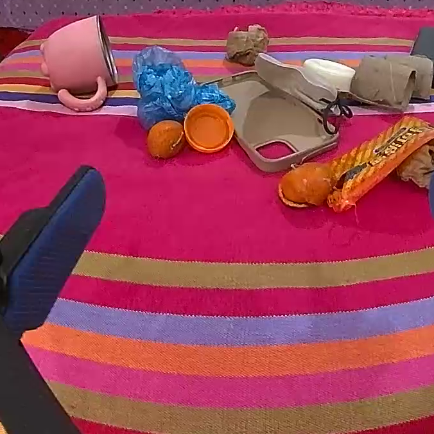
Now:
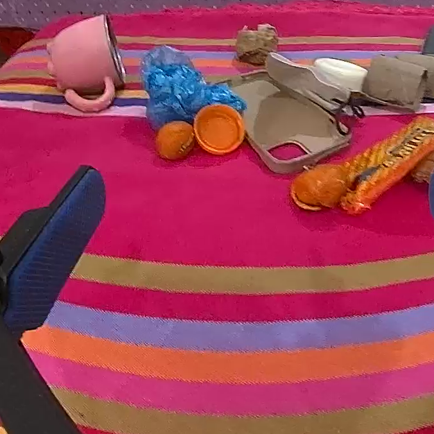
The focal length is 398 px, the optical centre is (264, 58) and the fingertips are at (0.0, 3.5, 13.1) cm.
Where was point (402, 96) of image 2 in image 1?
[390, 96]
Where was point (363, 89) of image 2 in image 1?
[351, 89]
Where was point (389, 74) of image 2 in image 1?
[377, 74]
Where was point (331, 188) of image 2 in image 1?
[317, 186]
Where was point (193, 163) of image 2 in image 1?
[183, 161]
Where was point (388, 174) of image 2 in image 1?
[373, 173]
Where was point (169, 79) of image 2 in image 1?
[159, 79]
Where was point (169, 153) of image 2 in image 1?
[159, 152]
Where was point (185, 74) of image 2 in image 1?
[176, 74]
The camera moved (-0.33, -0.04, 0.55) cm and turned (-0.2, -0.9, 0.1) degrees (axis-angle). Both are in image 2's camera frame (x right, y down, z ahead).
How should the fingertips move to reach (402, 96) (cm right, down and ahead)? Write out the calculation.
In image 1: (390, 96)
Lens distortion: small
With the camera's turn undone = (390, 96) rotated by (0.2, 0.9, -0.1) degrees = (397, 95)
Disparity in x = 397 - 402 = -5 px, too small to triangulate
Depth ≈ 34.5 cm
Right of the camera ≈ 12.5 cm
Down from the camera ≈ 3.5 cm
Offset = (right, down, depth) - fingertips = (12.5, 3.5, 34.5) - (0.0, 3.5, 13.1) = (12.5, 0.0, 21.4) cm
Between the fingers? no
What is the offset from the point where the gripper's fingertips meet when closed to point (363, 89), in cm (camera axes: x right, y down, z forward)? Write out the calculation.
In image 1: (351, 89)
Lens distortion: small
With the camera's turn undone = (351, 89) rotated by (0.2, 0.9, -0.1) degrees = (358, 88)
Disparity in x = 358 - 363 = -5 px, too small to triangulate
Depth ≈ 36.9 cm
Right of the camera ≈ 9.3 cm
Down from the camera ≈ 3.0 cm
Offset = (right, down, depth) - fingertips = (9.3, 3.0, 36.9) - (0.0, 3.5, 13.1) = (9.3, -0.5, 23.8) cm
Between the fingers? no
